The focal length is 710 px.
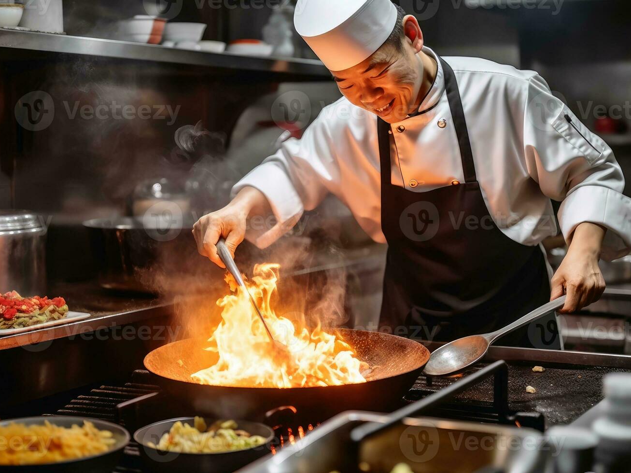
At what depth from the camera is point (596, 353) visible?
1786 mm

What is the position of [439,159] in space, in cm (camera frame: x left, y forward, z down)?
(-39, 221, -24)

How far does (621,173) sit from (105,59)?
2017 mm

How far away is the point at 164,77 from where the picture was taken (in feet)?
10.9

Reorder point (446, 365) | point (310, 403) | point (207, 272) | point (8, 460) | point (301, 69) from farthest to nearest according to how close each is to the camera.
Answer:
point (301, 69)
point (207, 272)
point (446, 365)
point (310, 403)
point (8, 460)

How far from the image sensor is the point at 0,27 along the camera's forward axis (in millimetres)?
2086

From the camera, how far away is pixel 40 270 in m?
2.40

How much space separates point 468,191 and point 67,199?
5.44 ft

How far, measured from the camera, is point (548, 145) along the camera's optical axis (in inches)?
82.4

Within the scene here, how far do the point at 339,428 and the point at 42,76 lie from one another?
86.3 inches

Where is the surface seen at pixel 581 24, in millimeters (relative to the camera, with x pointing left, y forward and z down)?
(-1677, 4452, -1337)

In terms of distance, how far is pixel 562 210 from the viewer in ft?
6.70

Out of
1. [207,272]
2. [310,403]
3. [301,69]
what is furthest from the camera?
[301,69]

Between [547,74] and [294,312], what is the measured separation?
2.67 m

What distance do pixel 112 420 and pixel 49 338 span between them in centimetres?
72

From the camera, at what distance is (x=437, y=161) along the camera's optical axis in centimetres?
222

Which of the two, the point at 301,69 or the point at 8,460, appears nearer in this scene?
the point at 8,460

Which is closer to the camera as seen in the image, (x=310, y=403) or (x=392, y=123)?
(x=310, y=403)

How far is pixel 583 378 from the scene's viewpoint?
1.71 m

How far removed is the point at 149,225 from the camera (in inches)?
107

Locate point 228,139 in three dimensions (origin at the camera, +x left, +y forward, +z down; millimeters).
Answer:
(451, 3666, -503)

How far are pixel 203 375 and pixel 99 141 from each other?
1.74 meters

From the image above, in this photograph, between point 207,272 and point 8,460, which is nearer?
point 8,460
